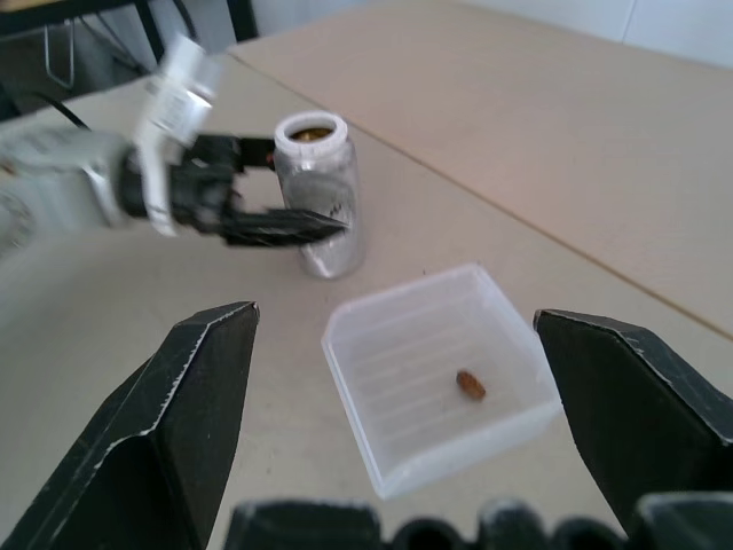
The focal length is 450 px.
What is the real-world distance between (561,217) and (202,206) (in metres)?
0.278

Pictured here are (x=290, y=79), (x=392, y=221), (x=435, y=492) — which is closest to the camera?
(x=435, y=492)

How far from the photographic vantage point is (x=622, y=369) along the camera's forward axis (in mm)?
73

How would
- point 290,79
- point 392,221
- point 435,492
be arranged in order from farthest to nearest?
1. point 290,79
2. point 392,221
3. point 435,492

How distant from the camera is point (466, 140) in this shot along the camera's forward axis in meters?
0.456

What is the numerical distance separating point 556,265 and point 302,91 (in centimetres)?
38.8

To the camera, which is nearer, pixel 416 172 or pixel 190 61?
pixel 190 61

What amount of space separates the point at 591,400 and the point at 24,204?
0.309 m

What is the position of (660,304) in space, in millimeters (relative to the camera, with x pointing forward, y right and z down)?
(302, 202, 20)

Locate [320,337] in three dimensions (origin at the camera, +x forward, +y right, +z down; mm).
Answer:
(306, -28, 43)

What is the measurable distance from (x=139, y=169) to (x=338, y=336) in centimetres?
16.5

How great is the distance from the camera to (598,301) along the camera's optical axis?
1.012ft

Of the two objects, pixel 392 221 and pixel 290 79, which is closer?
pixel 392 221

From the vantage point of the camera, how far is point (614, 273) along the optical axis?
0.324 meters

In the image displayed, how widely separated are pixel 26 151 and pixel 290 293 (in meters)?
0.184

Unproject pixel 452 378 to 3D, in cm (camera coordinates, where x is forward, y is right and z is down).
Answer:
(27.7, 5.6, 6.4)

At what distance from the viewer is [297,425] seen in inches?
10.34

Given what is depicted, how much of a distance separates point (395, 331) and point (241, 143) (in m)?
0.167

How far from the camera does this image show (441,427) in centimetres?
25.4

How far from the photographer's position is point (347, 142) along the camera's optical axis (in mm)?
281

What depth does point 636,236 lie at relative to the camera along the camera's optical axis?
1.141 feet

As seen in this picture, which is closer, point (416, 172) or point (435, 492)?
point (435, 492)

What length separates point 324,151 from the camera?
0.271 meters
